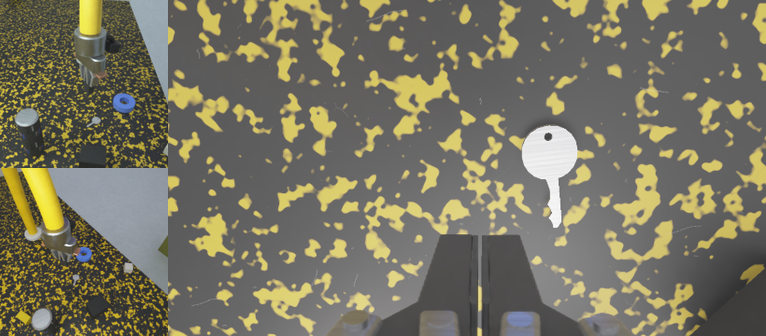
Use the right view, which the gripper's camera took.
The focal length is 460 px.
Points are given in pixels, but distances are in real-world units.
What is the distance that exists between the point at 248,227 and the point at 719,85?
23.8 cm

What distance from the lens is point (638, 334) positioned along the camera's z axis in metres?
0.246

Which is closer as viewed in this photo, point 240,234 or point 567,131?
point 567,131

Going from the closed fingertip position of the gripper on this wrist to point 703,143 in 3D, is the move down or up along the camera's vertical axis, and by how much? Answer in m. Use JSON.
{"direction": "up", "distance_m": 0.038}

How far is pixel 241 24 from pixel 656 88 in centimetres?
19.2

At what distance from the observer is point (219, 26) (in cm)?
20.9

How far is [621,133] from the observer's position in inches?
8.60

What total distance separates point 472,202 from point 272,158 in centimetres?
10.0

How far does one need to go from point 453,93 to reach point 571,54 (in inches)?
2.24

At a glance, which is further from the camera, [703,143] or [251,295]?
[251,295]

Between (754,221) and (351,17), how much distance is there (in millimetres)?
217

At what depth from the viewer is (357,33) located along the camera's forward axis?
0.209 metres

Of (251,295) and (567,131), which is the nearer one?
(567,131)

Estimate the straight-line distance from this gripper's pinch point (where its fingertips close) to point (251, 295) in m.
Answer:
0.172

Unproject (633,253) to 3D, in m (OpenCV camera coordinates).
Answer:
(0.085, 0.044, 0.234)

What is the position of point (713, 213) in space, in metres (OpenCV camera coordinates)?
(0.122, 0.022, 0.228)

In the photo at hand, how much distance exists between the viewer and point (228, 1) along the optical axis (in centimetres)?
20.6

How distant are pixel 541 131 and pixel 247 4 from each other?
145mm

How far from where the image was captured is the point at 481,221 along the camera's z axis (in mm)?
231

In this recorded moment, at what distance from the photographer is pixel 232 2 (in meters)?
0.206

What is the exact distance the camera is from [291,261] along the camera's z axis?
0.784ft

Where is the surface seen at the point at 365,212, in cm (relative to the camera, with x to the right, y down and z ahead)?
(-5.1, 2.2, 23.1)

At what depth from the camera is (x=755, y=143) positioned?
0.716 ft

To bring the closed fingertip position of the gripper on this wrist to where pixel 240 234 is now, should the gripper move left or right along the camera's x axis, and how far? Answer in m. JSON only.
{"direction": "left", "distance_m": 0.120}

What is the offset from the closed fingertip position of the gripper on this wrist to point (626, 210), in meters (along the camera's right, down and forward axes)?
(0.076, -0.005, 0.102)
